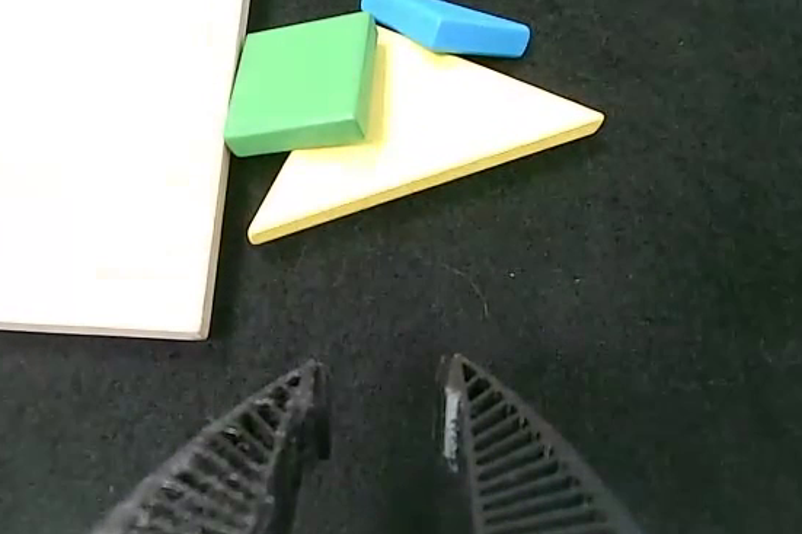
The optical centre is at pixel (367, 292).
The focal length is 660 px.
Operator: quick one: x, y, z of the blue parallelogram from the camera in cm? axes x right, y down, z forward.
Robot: 2.1, -7.1, 17.3
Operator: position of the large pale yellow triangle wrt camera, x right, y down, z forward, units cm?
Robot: 2.0, -4.1, 17.5
